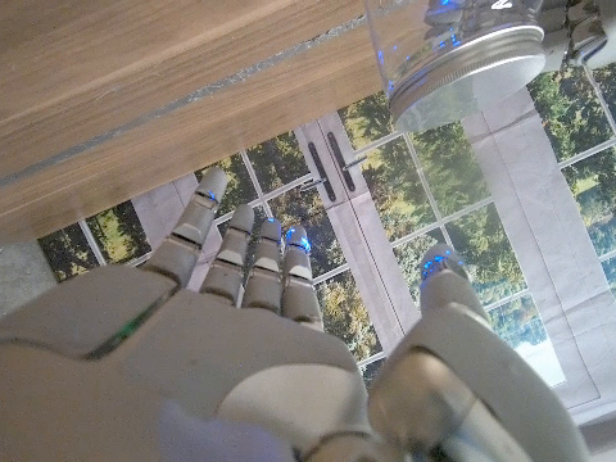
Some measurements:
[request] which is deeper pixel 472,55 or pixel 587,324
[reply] pixel 587,324
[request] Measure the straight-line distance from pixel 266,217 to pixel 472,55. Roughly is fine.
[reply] about 507 millimetres
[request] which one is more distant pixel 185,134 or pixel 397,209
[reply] pixel 397,209
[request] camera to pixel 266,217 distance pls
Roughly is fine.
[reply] about 619 millimetres
